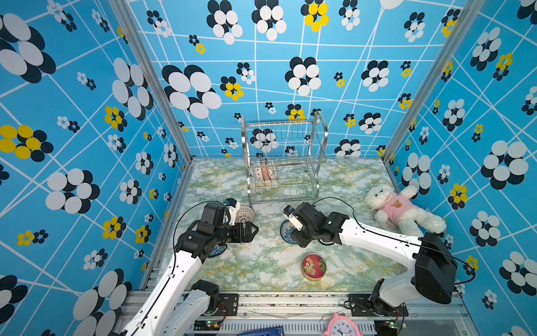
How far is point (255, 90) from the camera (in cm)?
95.8
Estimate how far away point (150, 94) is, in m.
0.90
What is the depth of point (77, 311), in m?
0.58
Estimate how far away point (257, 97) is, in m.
0.99
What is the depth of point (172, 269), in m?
0.47
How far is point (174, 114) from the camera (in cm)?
104.1
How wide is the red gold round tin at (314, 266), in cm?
9.7
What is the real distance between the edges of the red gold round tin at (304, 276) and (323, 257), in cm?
10.6
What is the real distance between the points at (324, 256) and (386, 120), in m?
0.76
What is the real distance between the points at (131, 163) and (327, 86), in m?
0.89
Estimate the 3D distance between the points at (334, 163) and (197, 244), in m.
0.91
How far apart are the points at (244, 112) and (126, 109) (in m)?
0.49
